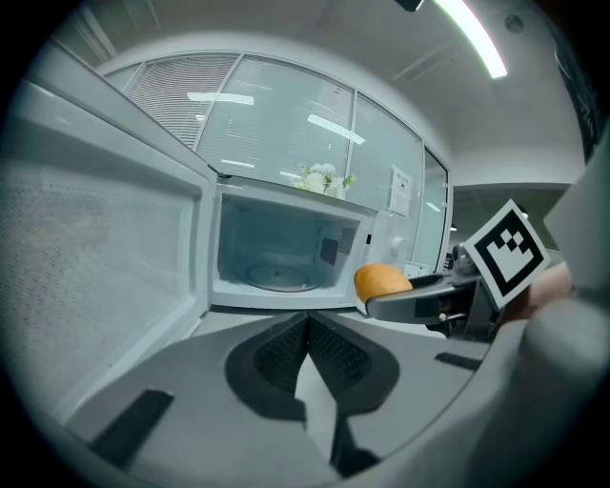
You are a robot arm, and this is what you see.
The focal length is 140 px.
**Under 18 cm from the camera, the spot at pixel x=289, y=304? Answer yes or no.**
no

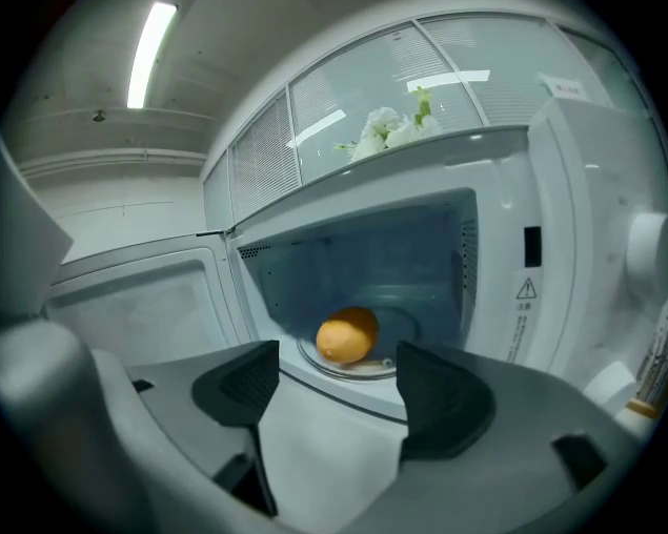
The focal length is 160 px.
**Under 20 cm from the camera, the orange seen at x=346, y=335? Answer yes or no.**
yes

